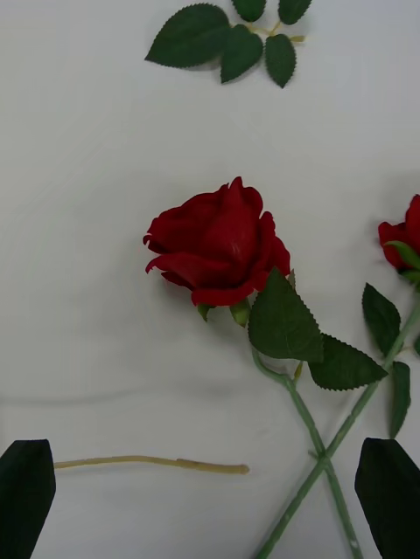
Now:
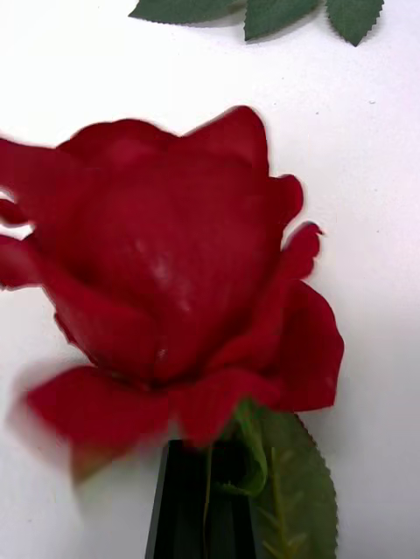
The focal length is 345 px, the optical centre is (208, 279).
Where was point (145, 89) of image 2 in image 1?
[167, 116]
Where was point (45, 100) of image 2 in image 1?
[105, 124]
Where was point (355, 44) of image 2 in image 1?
[282, 87]
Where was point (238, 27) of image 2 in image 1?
[215, 72]
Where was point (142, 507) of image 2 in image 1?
[210, 331]
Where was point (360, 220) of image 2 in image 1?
[289, 194]
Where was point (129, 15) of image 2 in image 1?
[145, 59]
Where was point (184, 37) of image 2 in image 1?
[183, 78]
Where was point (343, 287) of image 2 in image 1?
[283, 229]
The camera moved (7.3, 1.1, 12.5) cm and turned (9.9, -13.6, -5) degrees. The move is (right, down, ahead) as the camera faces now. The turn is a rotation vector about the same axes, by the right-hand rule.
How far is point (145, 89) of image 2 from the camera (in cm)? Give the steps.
Same point in image 1: (167, 116)
Lens distortion: small
With the camera's turn undone = (167, 116) rotated by (-9.9, 13.6, 5) degrees = (260, 184)
Shift in x = 260 - 145 = 115 px
Pixels from centre = 260 - 208 = 52 px
Depth = (focal length × move right - pixels from centre × move ahead) / shift = (345 × 7.3 - 52 × 12.5) / 115 = (2518.5 - 650) / 115 = 1868.5 / 115 = 16.2 cm
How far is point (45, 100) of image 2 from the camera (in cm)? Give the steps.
Same point in image 1: (105, 124)
Lens distortion: small
With the camera's turn undone = (105, 124) rotated by (-9.9, 13.6, 5) degrees = (203, 191)
Shift in x = 203 - 45 = 158 px
Pixels from centre = 203 - 208 = -5 px
Depth = (focal length × move right - pixels from centre × move ahead) / shift = (345 × 7.3 - (-5) × 12.5) / 158 = (2518.5 - (-62.5)) / 158 = 2581 / 158 = 16.3 cm
